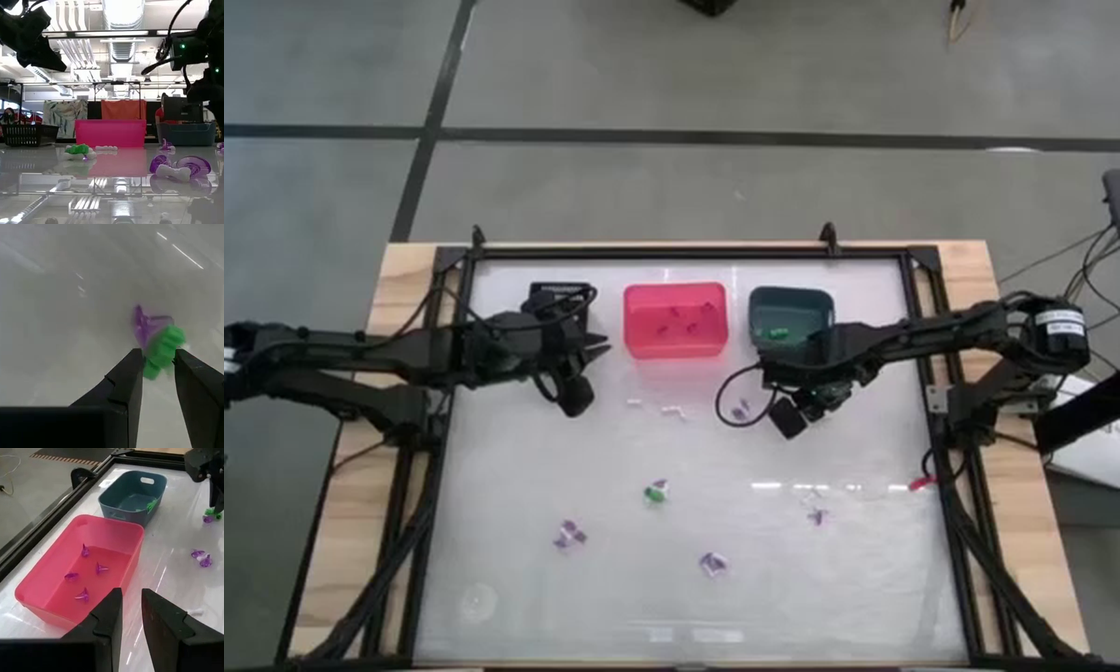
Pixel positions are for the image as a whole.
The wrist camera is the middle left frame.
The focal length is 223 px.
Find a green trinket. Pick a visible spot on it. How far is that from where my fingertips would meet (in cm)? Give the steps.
Where the fingertips would meet: at (164, 361), depth ≈ 10.9 cm
Green trinket: at (160, 353), depth ≈ 11.8 cm
Forward = object depth - fingertip depth = 11.8 - 10.9 = 0.9 cm
Right of the fingertips ≈ -0.1 cm
Down from the fingertips ≈ -0.2 cm
Distance = √(forward² + right² + down²) = √(0.9² + (-0.1)² + (-0.2)²) = 0.9 cm
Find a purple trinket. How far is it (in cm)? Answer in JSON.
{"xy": [143, 322], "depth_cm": 12.5}
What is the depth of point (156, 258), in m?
0.115
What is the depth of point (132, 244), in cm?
11.2
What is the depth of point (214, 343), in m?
0.133
